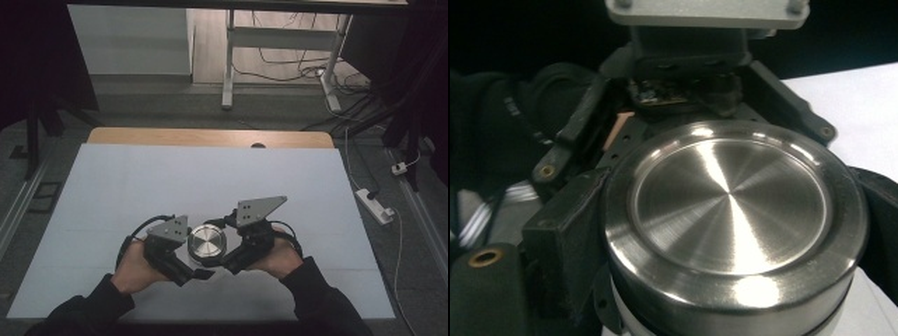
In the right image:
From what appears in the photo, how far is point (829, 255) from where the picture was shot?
6.4 cm

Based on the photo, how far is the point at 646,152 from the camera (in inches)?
3.46

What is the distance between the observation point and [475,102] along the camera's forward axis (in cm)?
26.1

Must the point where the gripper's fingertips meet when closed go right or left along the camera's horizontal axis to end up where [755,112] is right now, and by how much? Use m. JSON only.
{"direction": "right", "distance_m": 0.020}

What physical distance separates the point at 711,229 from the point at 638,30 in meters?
0.076

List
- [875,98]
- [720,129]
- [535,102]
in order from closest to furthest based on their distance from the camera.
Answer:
[720,129] → [535,102] → [875,98]

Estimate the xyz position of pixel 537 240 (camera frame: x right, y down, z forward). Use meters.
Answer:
(-0.028, 0.015, 0.066)

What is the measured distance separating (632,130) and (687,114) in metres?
0.026

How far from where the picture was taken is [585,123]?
5.12 inches

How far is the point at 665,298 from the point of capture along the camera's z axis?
0.200 feet

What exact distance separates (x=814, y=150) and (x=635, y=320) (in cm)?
6.6

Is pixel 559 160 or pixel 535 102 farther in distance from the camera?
pixel 535 102

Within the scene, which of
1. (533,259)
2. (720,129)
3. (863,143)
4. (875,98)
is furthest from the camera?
(875,98)

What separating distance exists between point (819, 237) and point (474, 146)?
0.936 feet

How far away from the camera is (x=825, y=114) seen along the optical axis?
38.6 centimetres

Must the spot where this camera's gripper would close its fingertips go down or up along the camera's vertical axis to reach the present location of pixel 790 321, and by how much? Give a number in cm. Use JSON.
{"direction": "down", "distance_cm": 2.5}

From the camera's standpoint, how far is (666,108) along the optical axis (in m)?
0.135

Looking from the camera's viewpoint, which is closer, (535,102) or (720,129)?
(720,129)

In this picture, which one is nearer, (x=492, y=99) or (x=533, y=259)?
(x=533, y=259)

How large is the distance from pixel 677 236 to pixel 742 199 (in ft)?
0.062

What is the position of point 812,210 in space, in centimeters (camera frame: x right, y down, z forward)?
(3.4, 1.0, 7.2)

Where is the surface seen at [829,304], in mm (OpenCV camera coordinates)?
(35, 30, 64)

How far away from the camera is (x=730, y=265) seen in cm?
6.4

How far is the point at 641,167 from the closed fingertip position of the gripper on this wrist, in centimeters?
3.8

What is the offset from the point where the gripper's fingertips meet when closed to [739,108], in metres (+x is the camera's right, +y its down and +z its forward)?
(0.012, -0.034, 0.027)

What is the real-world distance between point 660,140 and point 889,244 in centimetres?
6.6

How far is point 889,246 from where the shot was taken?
70 mm
